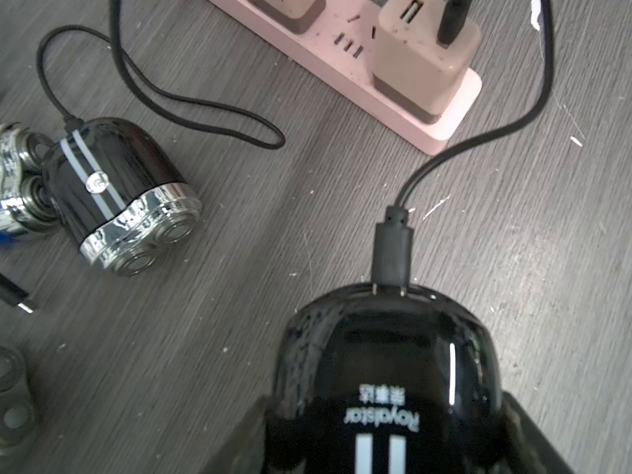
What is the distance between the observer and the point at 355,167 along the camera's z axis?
20.0 cm

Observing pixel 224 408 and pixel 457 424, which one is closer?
pixel 457 424

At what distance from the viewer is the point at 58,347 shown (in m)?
0.205

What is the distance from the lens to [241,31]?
0.225 metres

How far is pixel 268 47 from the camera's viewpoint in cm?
22.1

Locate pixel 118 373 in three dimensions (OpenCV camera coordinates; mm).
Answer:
(-98, 65, 198)

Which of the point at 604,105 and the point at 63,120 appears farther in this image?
the point at 63,120

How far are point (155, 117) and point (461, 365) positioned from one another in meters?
0.218

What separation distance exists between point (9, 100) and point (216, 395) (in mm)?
204

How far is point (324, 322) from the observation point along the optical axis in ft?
0.250

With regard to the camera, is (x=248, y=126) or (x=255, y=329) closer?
(x=255, y=329)

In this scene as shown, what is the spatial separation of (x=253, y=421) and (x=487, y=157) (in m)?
0.180

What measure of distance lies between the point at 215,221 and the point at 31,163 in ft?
0.291

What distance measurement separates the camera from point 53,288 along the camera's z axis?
0.211 meters

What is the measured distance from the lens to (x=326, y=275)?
0.630ft

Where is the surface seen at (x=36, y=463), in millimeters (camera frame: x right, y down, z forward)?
(-132, 102, 196)

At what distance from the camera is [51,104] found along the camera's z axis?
0.756ft

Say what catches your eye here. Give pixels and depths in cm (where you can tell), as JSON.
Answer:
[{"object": "black cable", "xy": [538, 104]}, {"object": "black USB plug", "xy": [454, 14], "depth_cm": 11.9}, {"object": "black electric shaver", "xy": [384, 377], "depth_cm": 6.7}, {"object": "grey table", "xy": [591, 271], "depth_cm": 17.3}, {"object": "beige adapter", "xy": [423, 61], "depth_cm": 13.3}, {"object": "pink power strip", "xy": [452, 109]}]
